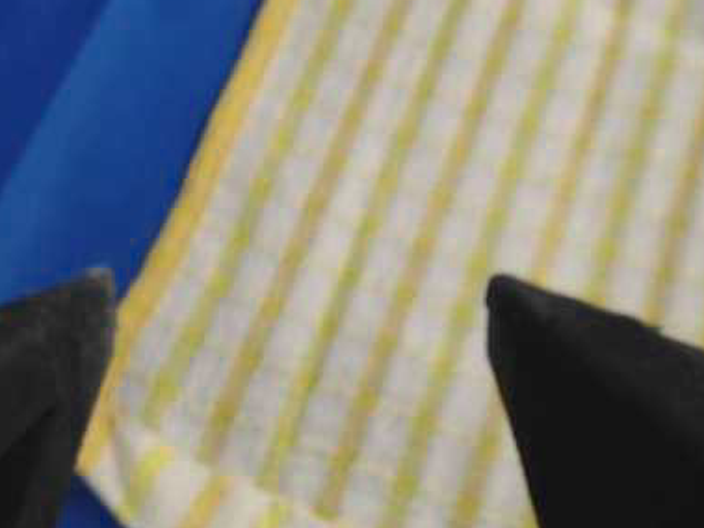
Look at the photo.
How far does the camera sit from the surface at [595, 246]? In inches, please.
11.0 inches
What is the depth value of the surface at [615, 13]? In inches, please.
11.9 inches
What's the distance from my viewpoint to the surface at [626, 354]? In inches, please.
4.9 inches
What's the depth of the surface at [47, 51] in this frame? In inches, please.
11.1 inches
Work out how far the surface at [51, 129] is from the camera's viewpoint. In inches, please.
10.8 inches
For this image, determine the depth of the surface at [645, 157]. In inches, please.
11.3 inches
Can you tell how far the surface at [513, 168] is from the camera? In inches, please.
11.1 inches
